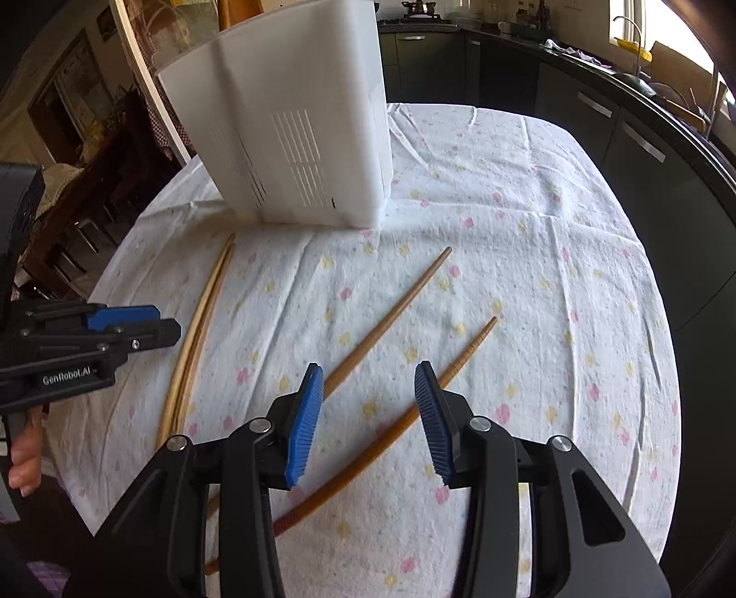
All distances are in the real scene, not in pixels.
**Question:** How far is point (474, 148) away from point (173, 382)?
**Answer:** Approximately 33.8 centimeters.

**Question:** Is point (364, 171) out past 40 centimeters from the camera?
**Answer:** No.

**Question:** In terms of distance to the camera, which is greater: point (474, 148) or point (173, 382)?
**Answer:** Point (474, 148).

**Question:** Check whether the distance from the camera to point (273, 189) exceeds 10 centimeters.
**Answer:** Yes.

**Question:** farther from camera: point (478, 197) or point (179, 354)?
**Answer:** Point (478, 197).

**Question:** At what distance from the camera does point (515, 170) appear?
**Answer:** Approximately 22.3 centimeters.

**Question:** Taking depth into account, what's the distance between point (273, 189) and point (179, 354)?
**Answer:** Approximately 13.7 centimeters.

